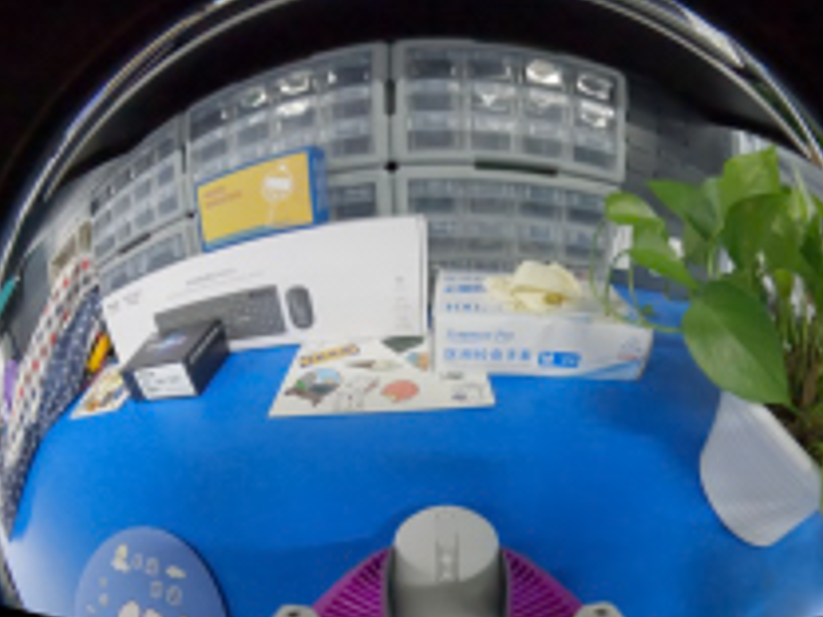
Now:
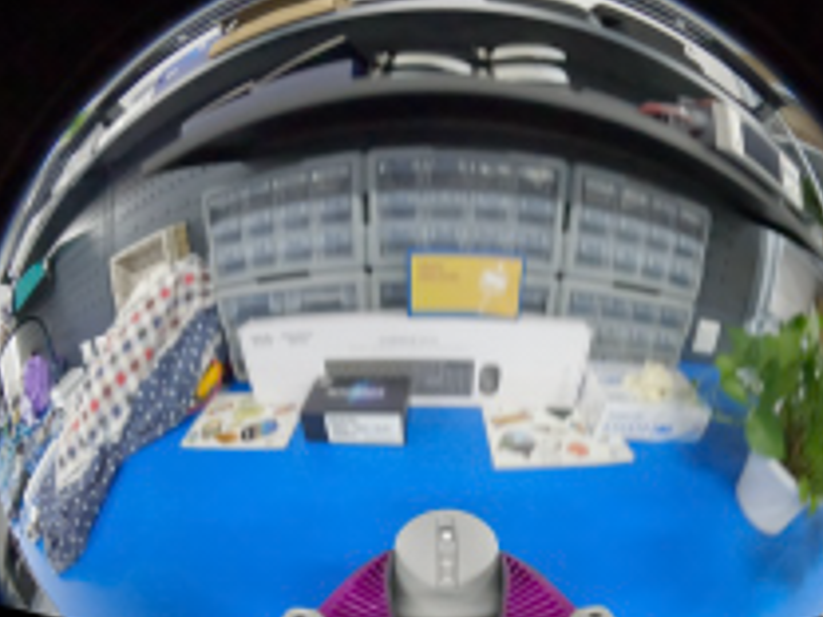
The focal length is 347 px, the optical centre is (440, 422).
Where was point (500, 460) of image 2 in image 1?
[282, 405]
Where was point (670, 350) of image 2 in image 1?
[593, 253]
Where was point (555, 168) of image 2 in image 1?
[369, 50]
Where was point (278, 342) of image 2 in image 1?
[122, 305]
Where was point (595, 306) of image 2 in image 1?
[452, 198]
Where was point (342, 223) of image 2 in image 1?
[170, 179]
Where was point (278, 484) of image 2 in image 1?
[101, 445]
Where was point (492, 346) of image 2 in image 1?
[292, 264]
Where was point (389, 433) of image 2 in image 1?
[181, 383]
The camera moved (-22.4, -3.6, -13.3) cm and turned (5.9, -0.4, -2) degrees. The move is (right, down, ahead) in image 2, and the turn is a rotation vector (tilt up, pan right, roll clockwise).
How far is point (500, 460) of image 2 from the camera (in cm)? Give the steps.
Same point in image 1: (282, 405)
Lens distortion: too large to triangulate
Depth by eye ≈ 43.6 cm
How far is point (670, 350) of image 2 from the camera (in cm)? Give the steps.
Same point in image 1: (593, 253)
Lens distortion: too large to triangulate
Depth by eye ≈ 53.9 cm
